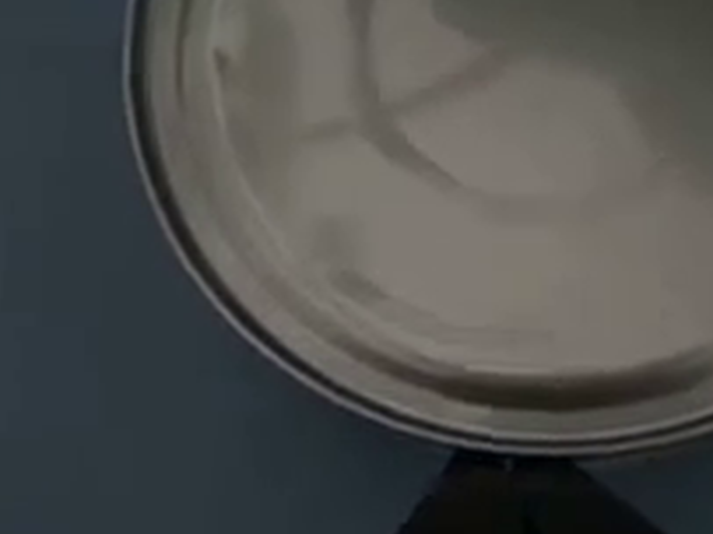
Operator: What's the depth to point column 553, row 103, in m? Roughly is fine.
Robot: 0.11 m
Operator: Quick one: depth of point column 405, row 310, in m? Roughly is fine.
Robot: 0.11 m
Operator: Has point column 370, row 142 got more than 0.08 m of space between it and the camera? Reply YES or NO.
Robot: YES
